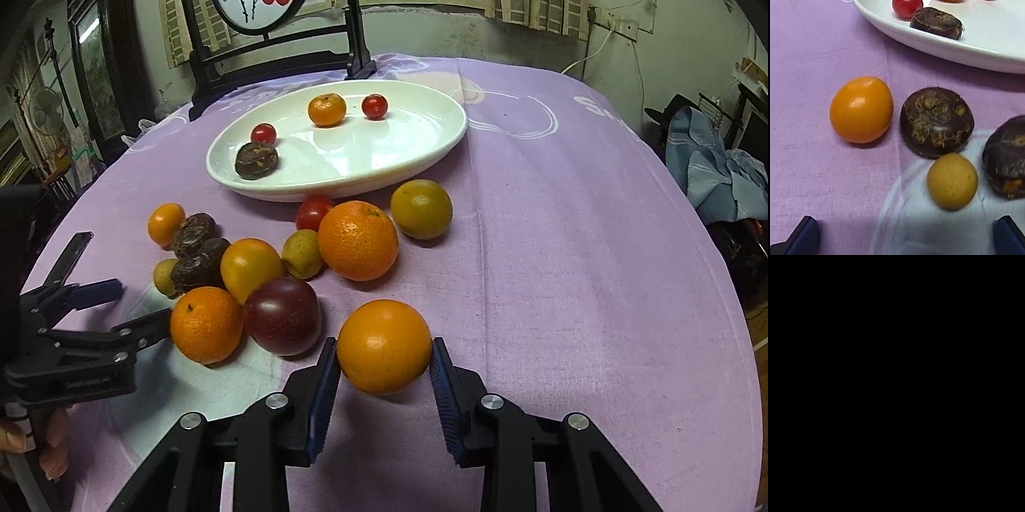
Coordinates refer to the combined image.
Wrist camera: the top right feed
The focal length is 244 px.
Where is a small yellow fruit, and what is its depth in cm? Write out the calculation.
Pixel: (951, 181)
Opposite edges: (933, 163), (971, 201)
Apparent span = √((971 - 933)² + (201 - 163)²) = 54 px
Real span ≈ 2.5 cm
Depth = focal length · real span / apparent span = 244 · 2.5 / 54 = 11.3 cm
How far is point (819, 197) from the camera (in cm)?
12.4
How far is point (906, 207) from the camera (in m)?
0.122
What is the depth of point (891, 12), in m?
0.217
